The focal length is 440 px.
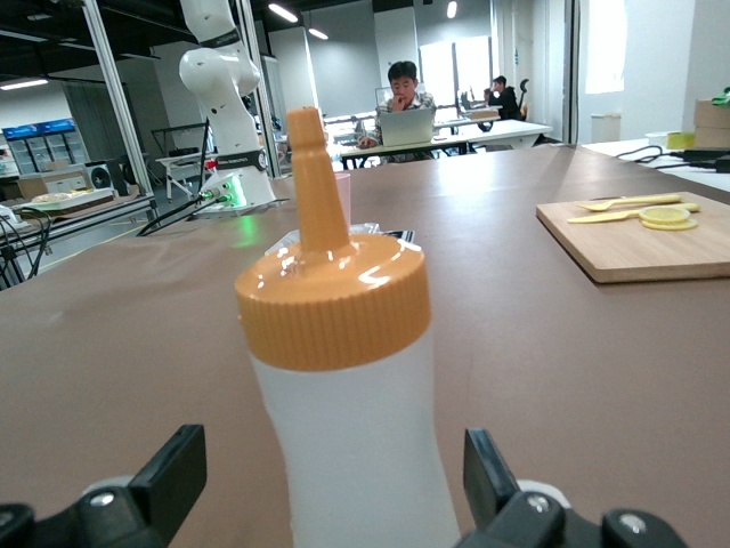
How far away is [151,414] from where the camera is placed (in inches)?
13.30

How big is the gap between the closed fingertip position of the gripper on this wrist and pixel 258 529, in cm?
10.6

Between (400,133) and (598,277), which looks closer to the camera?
(598,277)

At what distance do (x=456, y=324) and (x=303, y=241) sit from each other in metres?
0.319

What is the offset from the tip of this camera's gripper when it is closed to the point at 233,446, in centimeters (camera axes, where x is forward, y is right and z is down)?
(12.7, -7.8, 5.3)

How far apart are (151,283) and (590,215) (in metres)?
0.668

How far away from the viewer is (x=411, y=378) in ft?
0.355

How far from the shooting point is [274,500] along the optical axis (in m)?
0.244

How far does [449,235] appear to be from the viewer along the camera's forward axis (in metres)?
0.701

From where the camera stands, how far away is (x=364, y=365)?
101mm

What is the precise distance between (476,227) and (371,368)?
0.656m

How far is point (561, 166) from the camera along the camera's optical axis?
1210mm

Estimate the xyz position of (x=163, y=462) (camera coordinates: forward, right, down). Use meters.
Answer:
(0.123, -0.057, 0.052)

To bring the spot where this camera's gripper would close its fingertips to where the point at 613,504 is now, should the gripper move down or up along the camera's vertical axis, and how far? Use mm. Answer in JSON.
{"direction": "down", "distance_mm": 52}

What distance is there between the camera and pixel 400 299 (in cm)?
10.1

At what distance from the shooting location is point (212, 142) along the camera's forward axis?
1.141 meters

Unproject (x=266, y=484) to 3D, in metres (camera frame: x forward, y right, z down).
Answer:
(0.255, -0.059, 0.121)

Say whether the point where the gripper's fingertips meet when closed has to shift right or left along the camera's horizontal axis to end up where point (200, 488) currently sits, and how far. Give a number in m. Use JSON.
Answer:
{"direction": "left", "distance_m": 0.045}

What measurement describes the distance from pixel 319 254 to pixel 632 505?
208 mm

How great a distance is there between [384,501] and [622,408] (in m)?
0.227

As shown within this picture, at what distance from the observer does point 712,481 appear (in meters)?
0.219

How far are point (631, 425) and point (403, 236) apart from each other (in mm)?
433

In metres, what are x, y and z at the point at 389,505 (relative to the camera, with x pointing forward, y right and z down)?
(0.116, 0.006, 0.061)

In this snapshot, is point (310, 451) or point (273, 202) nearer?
point (310, 451)

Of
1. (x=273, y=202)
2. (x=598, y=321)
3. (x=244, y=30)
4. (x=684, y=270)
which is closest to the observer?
(x=598, y=321)

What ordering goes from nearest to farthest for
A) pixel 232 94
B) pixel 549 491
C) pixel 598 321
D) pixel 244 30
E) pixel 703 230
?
1. pixel 549 491
2. pixel 598 321
3. pixel 703 230
4. pixel 232 94
5. pixel 244 30

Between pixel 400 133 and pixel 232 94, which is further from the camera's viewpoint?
pixel 400 133
